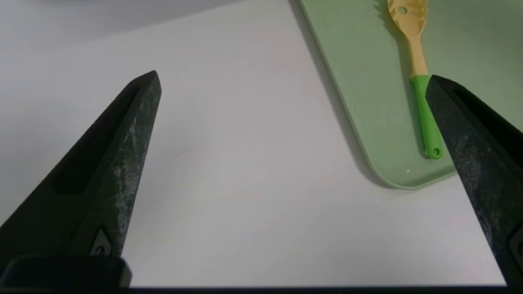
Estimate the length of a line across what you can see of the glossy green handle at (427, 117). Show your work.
True span ~ 7.6 cm
Endpoints: (419, 75), (436, 158)
Apparent span = sqrt((436 - 419)**2 + (158 - 75)**2) = 85 px
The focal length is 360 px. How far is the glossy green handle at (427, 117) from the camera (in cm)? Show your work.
Distance = focal length * true span / apparent span = 360 * 7.6 / 85 = 32.2 cm
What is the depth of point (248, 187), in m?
0.304
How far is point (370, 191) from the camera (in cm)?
30.9
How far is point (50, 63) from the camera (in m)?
0.330
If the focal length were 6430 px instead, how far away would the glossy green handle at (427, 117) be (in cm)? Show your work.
Distance = focal length * true span / apparent span = 6430 * 7.6 / 85 = 574.9 cm
